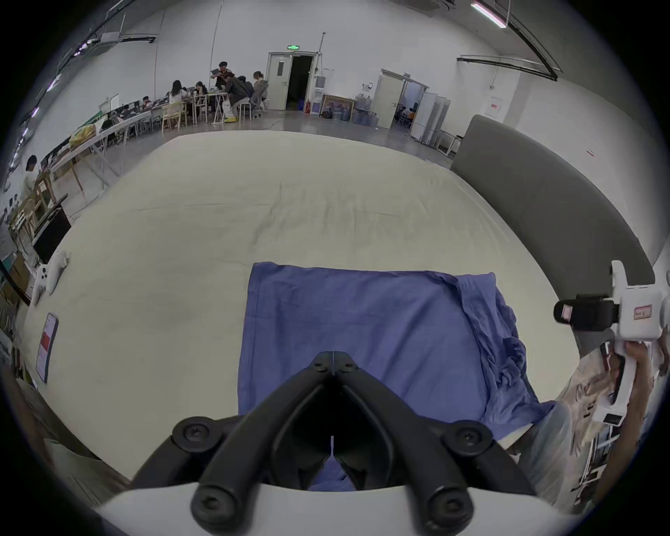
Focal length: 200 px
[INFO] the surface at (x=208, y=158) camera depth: 23.6 in.
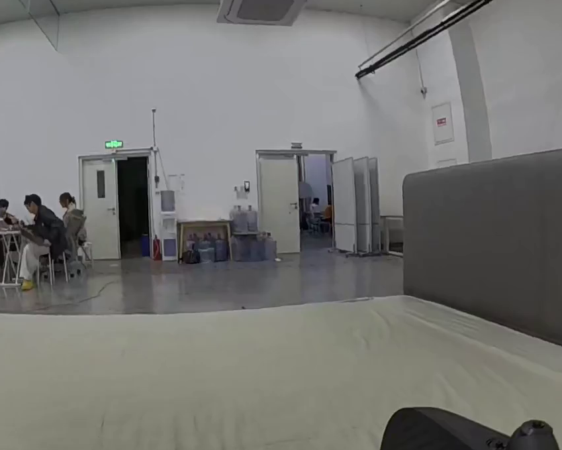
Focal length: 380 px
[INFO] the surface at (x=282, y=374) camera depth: 32.5 in.
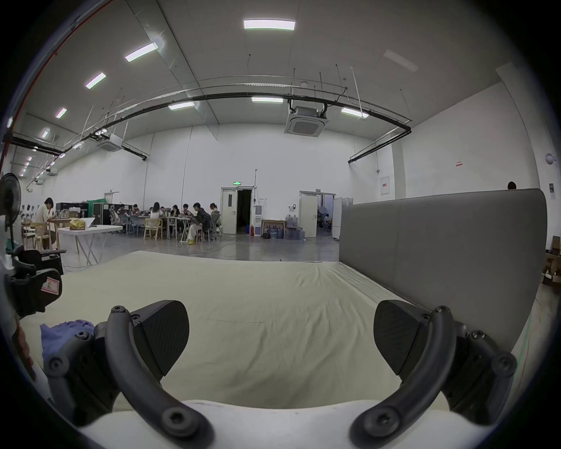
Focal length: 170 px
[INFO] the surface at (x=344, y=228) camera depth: 53.8 in.
